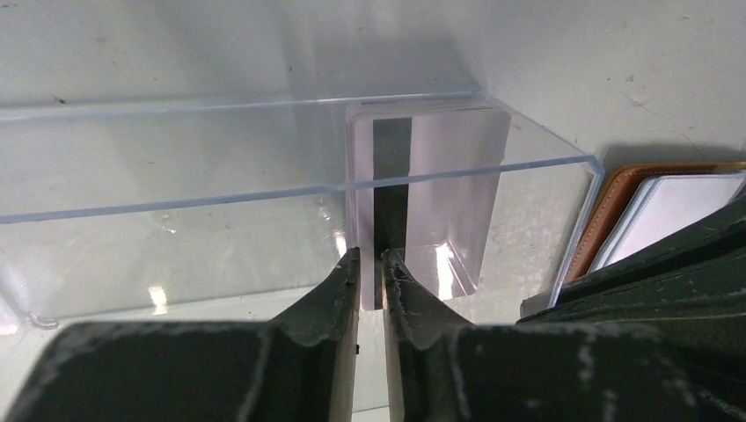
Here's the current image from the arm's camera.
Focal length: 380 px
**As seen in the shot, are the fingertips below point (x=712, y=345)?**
No.

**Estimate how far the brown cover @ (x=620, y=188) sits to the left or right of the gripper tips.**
About 12 centimetres right.

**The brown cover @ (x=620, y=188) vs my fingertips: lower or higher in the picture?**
The brown cover @ (x=620, y=188) is higher in the picture.

